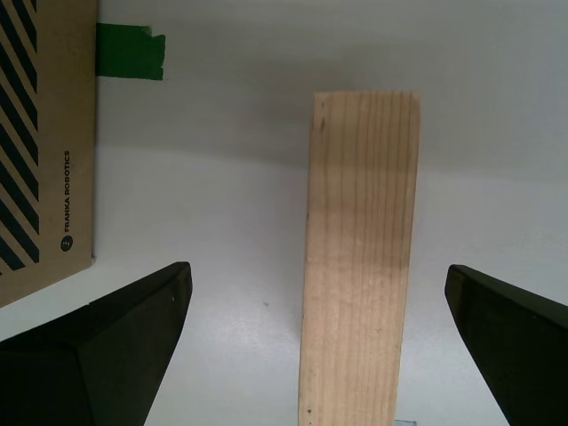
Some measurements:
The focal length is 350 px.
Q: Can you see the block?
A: yes
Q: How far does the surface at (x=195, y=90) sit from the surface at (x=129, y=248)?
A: 10.2 centimeters
